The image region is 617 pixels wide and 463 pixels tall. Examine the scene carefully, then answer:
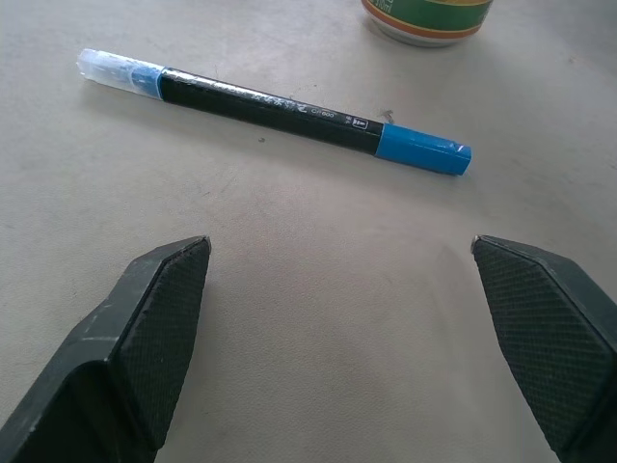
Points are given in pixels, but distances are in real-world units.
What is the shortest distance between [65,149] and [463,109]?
144 millimetres

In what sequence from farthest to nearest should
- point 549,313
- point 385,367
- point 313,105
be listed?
point 313,105
point 385,367
point 549,313

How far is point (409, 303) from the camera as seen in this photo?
105mm

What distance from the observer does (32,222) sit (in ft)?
0.35

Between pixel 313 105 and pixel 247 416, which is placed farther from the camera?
pixel 313 105

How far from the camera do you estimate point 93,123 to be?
0.13 m

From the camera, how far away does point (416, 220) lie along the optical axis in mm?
120

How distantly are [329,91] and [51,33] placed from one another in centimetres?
11.4

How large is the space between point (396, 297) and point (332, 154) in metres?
0.05

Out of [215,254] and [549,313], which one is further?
[215,254]

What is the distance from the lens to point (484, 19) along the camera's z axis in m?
0.19

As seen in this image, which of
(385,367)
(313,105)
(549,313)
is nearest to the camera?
(549,313)

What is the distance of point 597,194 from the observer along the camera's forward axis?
0.13 m

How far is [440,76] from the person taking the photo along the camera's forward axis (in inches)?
6.28

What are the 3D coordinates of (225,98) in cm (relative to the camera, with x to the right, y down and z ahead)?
(-2.8, -4.6, 12.9)

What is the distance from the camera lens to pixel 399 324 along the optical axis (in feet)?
0.33

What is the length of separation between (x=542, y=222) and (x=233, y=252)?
9.9 cm

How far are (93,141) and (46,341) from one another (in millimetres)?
66

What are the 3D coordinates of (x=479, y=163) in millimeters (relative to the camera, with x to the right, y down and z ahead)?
(61, -25, 135)

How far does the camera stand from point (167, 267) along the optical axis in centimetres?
7.3

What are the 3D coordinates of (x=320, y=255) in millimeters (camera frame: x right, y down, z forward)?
(3, 6, 111)
